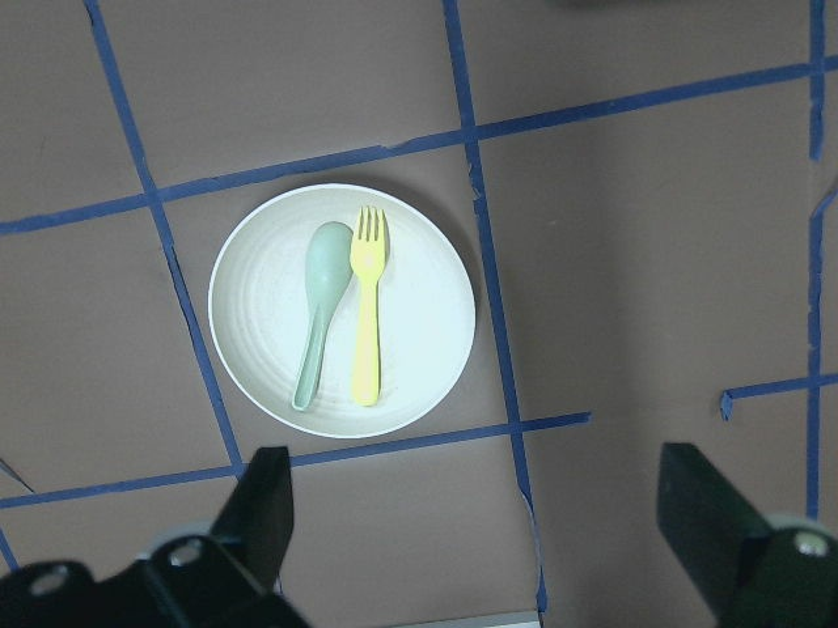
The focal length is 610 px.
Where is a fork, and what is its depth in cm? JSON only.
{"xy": [368, 242], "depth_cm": 44.5}
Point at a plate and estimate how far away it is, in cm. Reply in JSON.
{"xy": [257, 284], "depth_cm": 47.2}
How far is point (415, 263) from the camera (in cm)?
46.1
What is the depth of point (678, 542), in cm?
13.2
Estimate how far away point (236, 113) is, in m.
0.435
